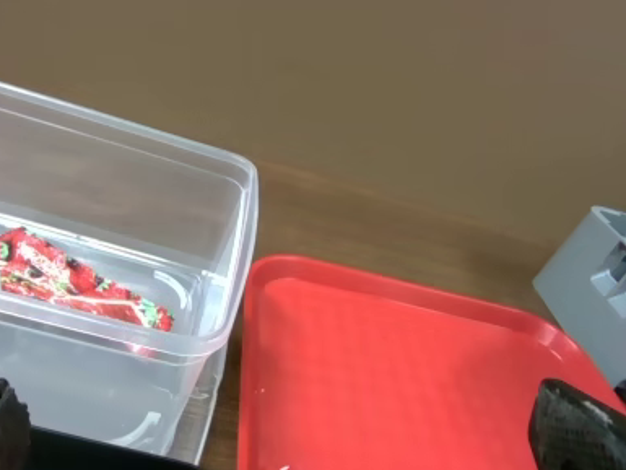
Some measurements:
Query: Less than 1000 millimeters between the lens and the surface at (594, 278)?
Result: Yes
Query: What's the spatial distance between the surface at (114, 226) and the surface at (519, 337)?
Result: Around 35.4 centimeters, point to point.
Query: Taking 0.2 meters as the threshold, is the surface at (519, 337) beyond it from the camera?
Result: Yes
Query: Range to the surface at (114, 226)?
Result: Roughly 37.8 centimeters from the viewpoint.
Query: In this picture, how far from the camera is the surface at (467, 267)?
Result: The camera is 56.6 centimeters from the surface at (467, 267).
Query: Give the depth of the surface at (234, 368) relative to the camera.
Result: About 33.1 centimeters from the camera.
